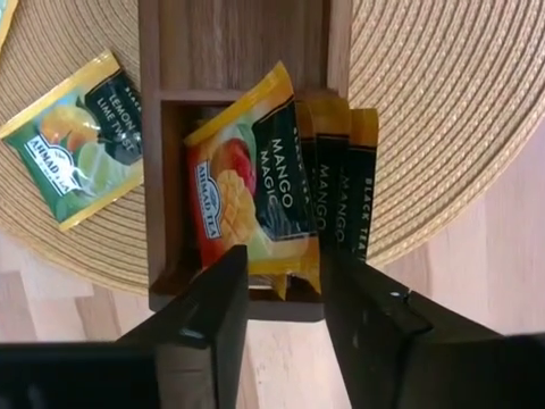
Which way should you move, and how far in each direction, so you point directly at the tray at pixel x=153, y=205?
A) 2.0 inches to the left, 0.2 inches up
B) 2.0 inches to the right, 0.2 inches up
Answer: A
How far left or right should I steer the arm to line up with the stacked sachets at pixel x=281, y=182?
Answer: 0.1 inches to the left
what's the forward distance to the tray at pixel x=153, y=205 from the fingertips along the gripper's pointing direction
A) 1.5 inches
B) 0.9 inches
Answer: A
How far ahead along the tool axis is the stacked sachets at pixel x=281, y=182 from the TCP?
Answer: 0.7 inches
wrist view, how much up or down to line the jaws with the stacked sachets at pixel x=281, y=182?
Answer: 0.8 inches up
